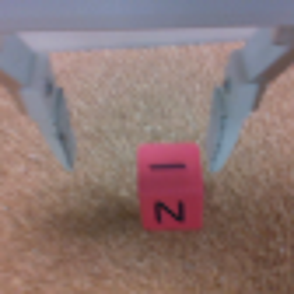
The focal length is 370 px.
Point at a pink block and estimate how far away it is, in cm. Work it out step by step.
Location: (173, 187)
Edge pixels: (169, 145), (169, 229)
Span in the image = 229 - 145 = 84 px
True span ≈ 4.8 cm
Depth = focal length * true span / span in the image = 370 * 4.8 / 84 = 21.1 cm
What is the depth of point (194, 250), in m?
0.21
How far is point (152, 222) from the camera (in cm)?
21.1
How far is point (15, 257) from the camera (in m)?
0.21
